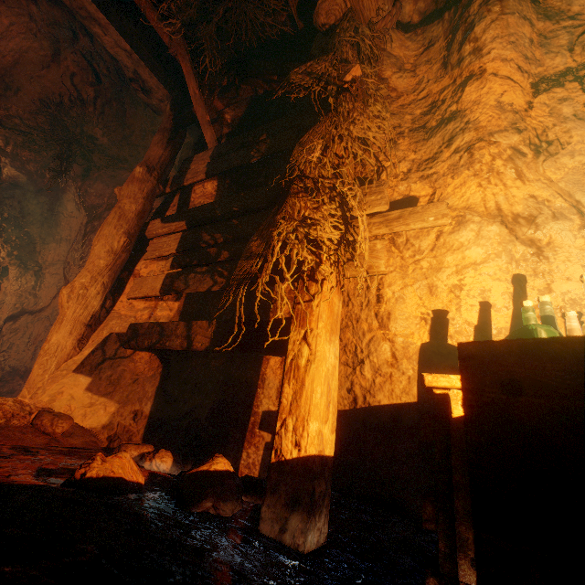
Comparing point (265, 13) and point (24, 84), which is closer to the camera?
point (265, 13)

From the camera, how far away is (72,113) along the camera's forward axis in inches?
181

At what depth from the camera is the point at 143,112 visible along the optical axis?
4902mm

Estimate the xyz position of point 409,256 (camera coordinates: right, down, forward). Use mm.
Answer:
(838, -257, 2086)

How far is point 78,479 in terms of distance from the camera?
1.16 metres

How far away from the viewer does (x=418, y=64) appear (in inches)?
102

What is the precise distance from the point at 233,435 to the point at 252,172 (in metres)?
2.70

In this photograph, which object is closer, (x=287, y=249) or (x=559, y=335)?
(x=559, y=335)

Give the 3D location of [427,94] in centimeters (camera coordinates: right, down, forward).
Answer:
(112, -164, 243)

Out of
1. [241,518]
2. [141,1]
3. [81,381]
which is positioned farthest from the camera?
[141,1]

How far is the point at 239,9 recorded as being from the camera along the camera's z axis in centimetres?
315

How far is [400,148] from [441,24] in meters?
1.20

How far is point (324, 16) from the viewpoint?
99.6 inches

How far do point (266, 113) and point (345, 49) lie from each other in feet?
5.39

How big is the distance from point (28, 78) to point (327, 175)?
16.9 ft

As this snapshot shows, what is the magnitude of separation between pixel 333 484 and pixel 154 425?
1475 mm

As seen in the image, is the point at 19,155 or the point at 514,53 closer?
the point at 514,53

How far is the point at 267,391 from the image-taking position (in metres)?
2.33

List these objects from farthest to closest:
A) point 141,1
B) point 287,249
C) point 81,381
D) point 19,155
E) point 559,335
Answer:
1. point 19,155
2. point 141,1
3. point 81,381
4. point 287,249
5. point 559,335

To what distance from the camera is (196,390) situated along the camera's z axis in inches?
98.0

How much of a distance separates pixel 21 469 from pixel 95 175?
529cm

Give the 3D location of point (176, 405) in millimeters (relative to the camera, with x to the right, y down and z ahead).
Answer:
(-969, 946, 2451)

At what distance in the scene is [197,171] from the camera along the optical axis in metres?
3.53
